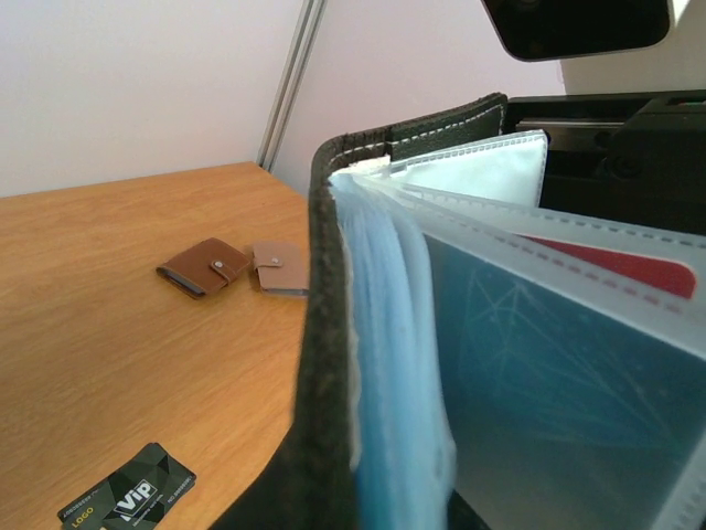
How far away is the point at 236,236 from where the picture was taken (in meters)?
0.682

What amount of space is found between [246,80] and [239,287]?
0.411 m

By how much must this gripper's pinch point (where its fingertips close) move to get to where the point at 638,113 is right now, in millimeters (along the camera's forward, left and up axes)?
(21, -78, 74)

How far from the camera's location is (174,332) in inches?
19.19

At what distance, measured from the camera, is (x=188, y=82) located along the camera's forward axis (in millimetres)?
682

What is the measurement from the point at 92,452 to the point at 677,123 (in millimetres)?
435

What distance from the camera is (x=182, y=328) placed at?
1.626ft

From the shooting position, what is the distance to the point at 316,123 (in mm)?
860

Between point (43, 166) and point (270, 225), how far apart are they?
0.330 m

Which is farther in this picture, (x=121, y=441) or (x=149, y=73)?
(x=149, y=73)

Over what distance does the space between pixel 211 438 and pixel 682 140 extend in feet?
1.369

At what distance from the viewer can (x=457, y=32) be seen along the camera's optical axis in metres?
0.682

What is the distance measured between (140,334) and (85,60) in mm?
357

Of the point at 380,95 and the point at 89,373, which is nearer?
the point at 89,373

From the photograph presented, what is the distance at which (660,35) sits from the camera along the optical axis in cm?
10.5

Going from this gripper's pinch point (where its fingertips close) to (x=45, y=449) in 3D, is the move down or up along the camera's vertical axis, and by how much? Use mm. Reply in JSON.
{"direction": "down", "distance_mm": 118}

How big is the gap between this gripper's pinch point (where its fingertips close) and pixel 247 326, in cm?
46.2

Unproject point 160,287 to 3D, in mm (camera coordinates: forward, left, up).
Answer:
(533, 234, -32)

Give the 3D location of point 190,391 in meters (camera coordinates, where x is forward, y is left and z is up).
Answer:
(0.437, 0.162, -0.132)

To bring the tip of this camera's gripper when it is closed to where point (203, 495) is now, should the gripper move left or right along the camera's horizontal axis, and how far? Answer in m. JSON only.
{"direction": "left", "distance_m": 0.125}

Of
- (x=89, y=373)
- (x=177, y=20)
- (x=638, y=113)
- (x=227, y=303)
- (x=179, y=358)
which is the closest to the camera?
(x=638, y=113)

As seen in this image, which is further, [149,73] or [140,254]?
[149,73]

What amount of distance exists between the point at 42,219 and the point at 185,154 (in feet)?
0.901

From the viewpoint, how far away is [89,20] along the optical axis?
518 millimetres

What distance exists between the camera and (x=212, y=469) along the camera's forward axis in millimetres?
383

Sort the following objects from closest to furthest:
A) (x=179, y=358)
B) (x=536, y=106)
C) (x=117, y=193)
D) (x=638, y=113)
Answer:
(x=638, y=113), (x=536, y=106), (x=179, y=358), (x=117, y=193)

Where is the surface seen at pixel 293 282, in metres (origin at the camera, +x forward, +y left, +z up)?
(0.615, 0.079, -0.029)
